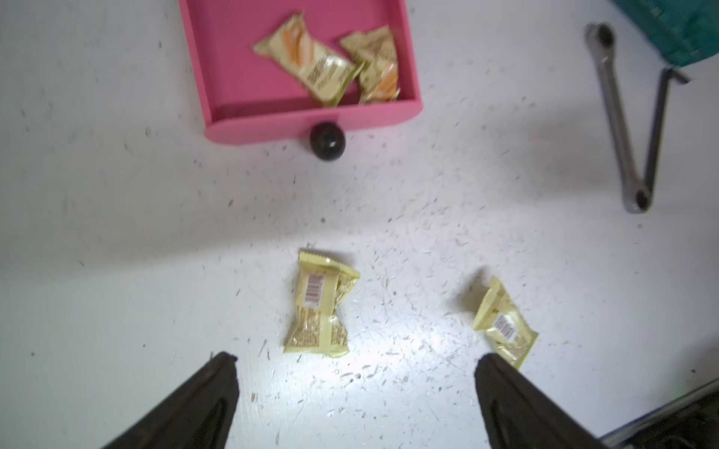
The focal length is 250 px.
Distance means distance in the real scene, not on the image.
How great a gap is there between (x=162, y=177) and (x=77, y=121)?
0.07 metres

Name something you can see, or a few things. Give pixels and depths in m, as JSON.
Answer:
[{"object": "wrench", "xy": [619, 117], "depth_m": 0.319}]

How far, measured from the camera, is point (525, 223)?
28.2cm

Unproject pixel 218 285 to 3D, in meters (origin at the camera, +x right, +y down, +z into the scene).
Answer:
(-0.115, 0.047, 0.205)

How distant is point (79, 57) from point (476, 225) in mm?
367

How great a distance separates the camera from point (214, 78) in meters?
0.20

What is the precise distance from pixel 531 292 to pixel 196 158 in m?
0.36

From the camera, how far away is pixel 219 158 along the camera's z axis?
0.692ft

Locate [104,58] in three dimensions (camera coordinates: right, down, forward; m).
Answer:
(-0.199, -0.121, 0.195)

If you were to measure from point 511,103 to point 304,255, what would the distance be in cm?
27.9

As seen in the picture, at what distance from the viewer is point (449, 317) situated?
0.25m

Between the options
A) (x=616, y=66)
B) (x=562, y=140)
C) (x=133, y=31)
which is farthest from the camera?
(x=616, y=66)

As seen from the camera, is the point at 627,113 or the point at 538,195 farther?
the point at 627,113

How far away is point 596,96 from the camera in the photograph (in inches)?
12.60

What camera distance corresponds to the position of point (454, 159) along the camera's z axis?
264 mm

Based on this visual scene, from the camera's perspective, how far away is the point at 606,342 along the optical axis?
0.988 feet

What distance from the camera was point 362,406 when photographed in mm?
228

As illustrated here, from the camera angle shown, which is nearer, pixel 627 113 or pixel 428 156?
pixel 428 156
